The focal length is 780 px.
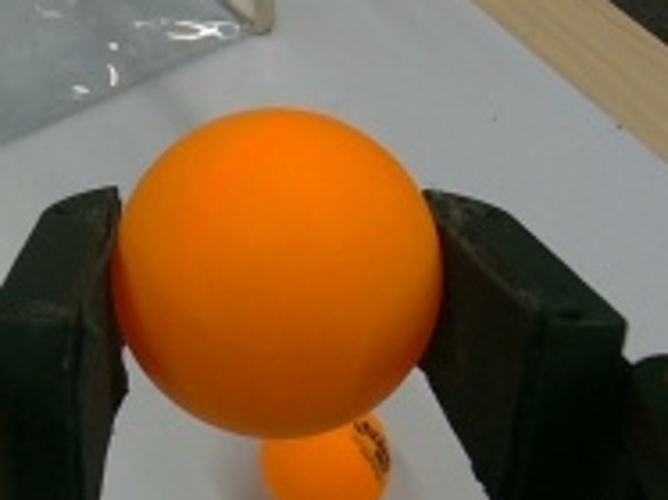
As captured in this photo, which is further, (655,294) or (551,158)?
(551,158)

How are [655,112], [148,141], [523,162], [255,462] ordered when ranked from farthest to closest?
[655,112] > [523,162] > [148,141] > [255,462]

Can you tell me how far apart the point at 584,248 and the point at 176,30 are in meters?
0.202

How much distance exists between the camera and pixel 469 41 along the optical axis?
15.39 inches

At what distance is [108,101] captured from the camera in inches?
12.75

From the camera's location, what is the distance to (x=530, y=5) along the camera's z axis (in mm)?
449

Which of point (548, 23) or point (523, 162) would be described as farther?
point (548, 23)

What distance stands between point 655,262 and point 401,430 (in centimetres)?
13.7

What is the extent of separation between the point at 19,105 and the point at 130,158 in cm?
5.5

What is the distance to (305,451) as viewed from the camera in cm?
23.0

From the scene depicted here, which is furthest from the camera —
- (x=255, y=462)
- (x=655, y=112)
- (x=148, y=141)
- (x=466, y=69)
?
(x=655, y=112)

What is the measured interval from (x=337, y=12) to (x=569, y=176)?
5.26 inches

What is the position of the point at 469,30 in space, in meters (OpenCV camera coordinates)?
(0.066, -0.109, 0.395)

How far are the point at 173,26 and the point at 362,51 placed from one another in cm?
9.1

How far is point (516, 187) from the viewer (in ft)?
1.138

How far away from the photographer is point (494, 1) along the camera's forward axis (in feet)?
1.455

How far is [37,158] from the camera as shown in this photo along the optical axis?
0.987 ft

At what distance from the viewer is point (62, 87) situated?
32.2 cm

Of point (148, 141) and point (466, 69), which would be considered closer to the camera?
point (148, 141)

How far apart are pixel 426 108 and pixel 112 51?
14.5 centimetres

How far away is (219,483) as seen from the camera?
253mm

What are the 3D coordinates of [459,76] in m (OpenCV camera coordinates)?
(0.057, -0.082, 0.376)

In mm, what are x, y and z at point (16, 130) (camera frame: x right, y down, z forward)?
(-132, -49, 305)
